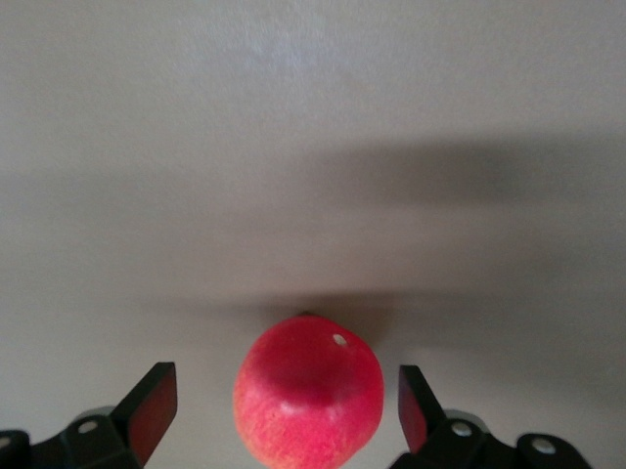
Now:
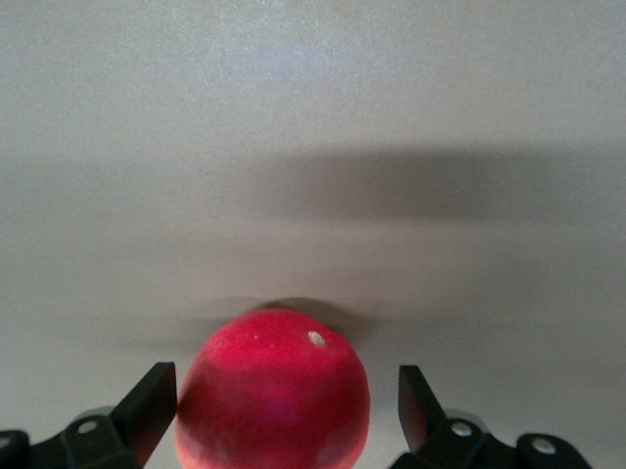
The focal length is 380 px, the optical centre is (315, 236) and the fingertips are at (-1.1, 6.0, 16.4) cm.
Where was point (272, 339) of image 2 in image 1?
[300, 345]
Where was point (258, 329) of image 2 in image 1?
[289, 337]
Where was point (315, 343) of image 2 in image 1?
[338, 343]
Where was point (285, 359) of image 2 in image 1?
[311, 363]
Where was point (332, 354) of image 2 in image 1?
[352, 352]
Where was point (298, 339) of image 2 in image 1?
[323, 343]
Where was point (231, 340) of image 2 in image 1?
[267, 347]
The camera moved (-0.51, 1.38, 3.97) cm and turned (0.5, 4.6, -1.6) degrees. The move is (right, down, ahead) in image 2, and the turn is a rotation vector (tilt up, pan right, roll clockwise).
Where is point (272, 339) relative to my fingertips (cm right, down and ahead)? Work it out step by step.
In image 1: (300, 345)
Lens distortion: small
Corrected for the turn = (300, 345) rotated by (-0.5, -4.6, 1.6) degrees = (266, 348)
Parallax in y = 348 − 339 = 9 px, too small to triangulate
Depth by eye ≈ 14.7 cm
Right of the camera = (x − centre x) × depth ÷ focal length = (272 − 315) × 14.7 ÷ 380 = -1.7 cm
Down from the camera = (y − centre y) × depth ÷ focal length = (339 − 236) × 14.7 ÷ 380 = 4.0 cm
From the fingertips = (right, down, depth) − fingertips = (-1.7, 4.0, 14.7) − (-1.1, 6.0, 16.4) = (-0.6, -2.0, -1.7) cm
Between the fingers? no
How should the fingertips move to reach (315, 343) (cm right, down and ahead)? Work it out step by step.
In image 1: (338, 343)
Lens distortion: small, but the parallax is too slight for a reliable depth
Depth by eye ≈ 14.9 cm
Right of the camera = (x − centre x) × depth ÷ focal length = (315 − 315) × 14.9 ÷ 380 = 0.0 cm
Down from the camera = (y − centre y) × depth ÷ focal length = (343 − 236) × 14.9 ÷ 380 = 4.2 cm
From the fingertips = (right, down, depth) − fingertips = (0.0, 4.2, 14.9) − (-1.1, 6.0, 16.4) = (1.1, -1.8, -1.5) cm
Between the fingers? no
